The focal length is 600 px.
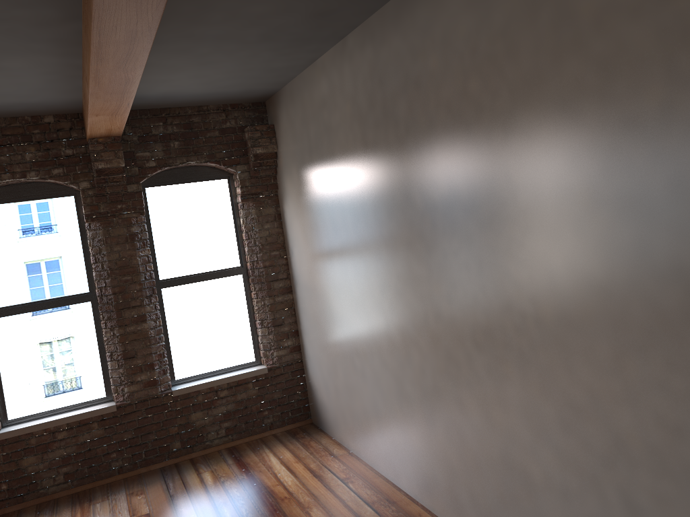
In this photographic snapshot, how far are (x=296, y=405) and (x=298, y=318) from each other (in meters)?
0.92

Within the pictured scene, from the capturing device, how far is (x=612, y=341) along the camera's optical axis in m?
2.47

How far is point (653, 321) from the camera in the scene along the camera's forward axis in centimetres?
228

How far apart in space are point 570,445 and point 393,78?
7.60 ft

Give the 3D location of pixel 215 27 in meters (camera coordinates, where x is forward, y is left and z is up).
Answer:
(3.68, 0.80, 1.26)

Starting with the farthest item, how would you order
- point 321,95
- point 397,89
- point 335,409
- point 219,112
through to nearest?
point 219,112, point 335,409, point 321,95, point 397,89

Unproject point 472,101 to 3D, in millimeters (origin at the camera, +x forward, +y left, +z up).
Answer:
(3074, -658, 665)

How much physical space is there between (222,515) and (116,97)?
10.4 feet

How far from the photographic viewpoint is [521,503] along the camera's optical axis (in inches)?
126

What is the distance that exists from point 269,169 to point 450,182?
308 cm

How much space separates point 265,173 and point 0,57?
9.15 feet

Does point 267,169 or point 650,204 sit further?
point 267,169

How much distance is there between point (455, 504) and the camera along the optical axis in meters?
3.83

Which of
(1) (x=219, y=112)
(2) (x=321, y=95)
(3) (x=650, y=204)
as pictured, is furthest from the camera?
(1) (x=219, y=112)

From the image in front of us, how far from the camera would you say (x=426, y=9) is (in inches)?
131

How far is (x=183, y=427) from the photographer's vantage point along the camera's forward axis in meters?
5.77

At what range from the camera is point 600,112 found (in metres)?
2.36

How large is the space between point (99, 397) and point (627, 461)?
4.74 metres

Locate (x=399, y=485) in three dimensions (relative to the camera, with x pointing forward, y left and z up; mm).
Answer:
(4561, -414, -1948)

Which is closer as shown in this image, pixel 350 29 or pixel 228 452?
pixel 350 29

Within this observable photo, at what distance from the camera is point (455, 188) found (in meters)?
3.33

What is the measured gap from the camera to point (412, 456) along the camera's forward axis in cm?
428

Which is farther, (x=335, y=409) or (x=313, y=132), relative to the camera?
(x=335, y=409)
